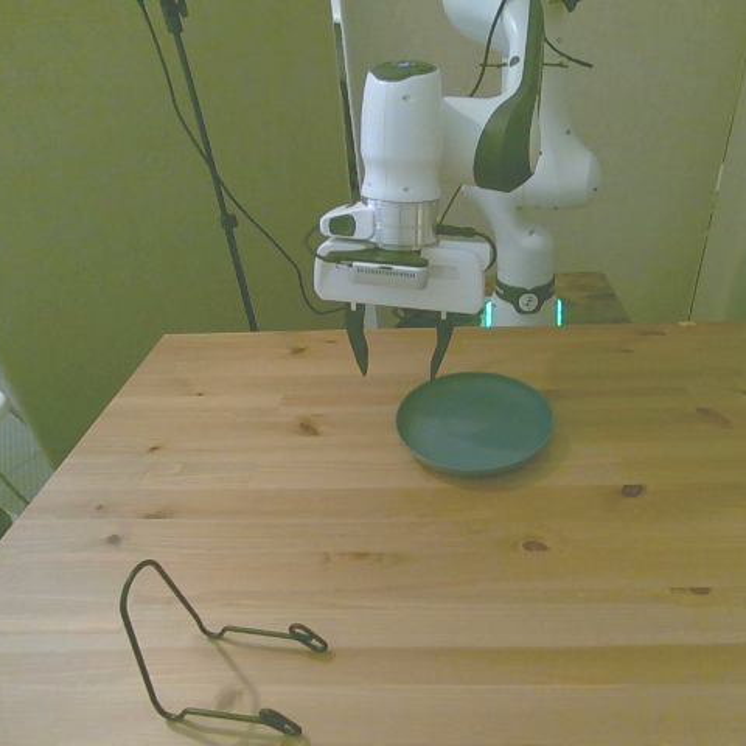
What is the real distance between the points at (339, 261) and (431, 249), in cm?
10.9
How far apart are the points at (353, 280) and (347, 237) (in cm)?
5.6
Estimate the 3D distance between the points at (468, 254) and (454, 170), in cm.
10.0
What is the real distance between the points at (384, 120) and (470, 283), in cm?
19.2
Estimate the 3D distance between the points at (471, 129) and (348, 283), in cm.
21.7
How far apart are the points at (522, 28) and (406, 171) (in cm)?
24.3
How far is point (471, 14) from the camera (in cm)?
74.0
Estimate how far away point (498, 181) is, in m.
0.669
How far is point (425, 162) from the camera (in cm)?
61.9
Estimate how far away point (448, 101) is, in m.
0.671
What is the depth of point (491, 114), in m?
0.649
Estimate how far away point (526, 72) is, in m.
0.677
